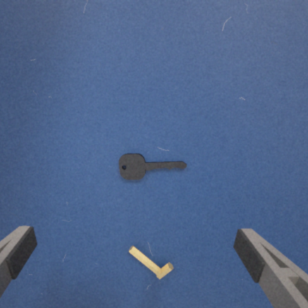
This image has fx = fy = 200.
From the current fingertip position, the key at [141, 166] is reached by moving 0 centimeters right, 0 centimeters up and 8 centimeters forward.
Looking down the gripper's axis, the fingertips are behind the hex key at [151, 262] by 7 centimeters.
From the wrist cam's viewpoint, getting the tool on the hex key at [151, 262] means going down.
